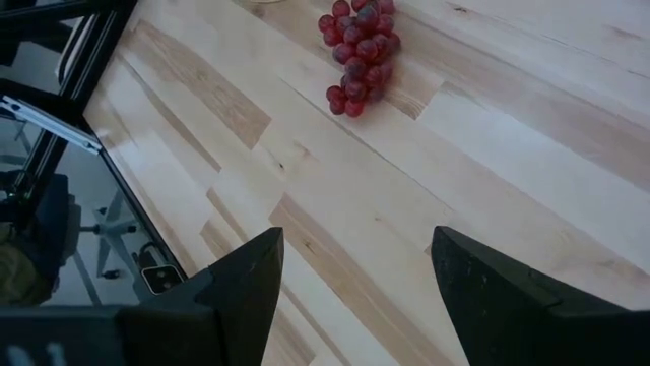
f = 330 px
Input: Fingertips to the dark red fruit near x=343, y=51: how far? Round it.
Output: Around 23cm, I'd say.
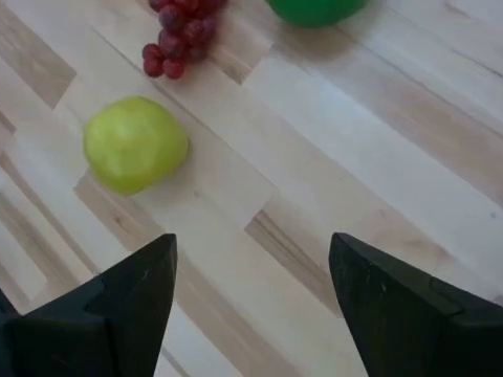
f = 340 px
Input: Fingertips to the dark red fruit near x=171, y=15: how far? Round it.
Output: Around 21cm, I'd say.
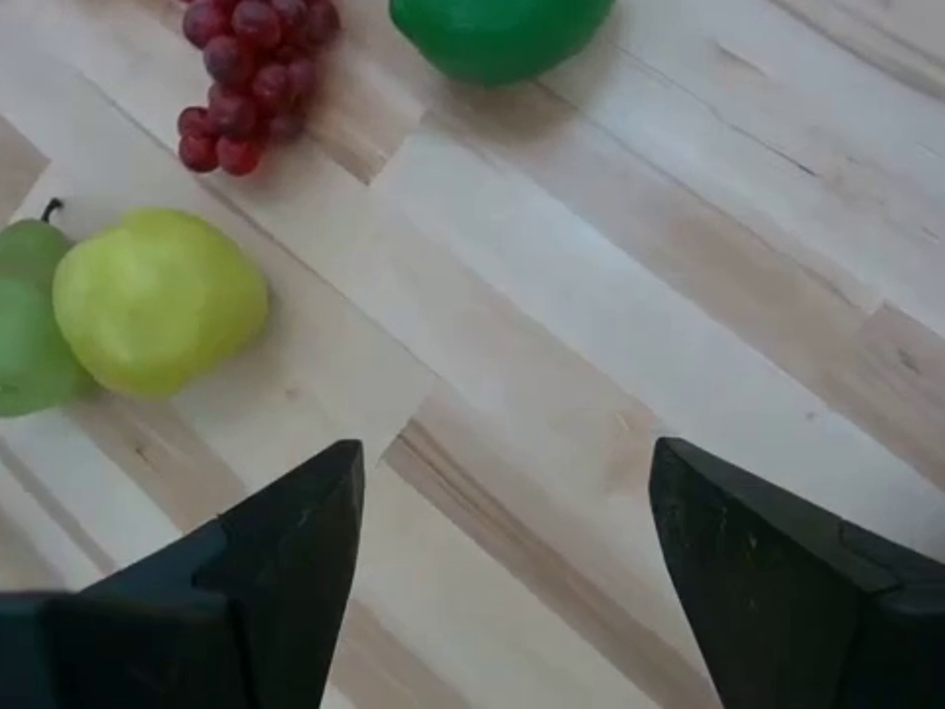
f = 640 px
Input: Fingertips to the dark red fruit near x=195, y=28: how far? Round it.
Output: Around 24cm, I'd say.
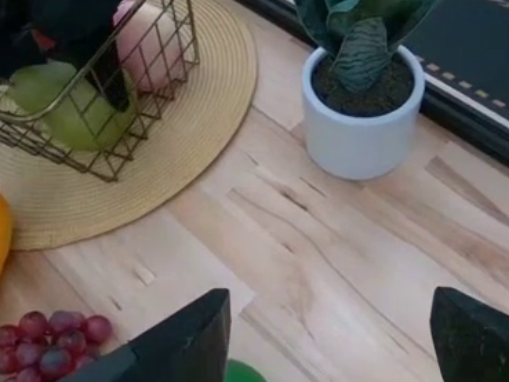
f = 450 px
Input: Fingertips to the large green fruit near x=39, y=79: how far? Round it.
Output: Around 35cm, I'd say.
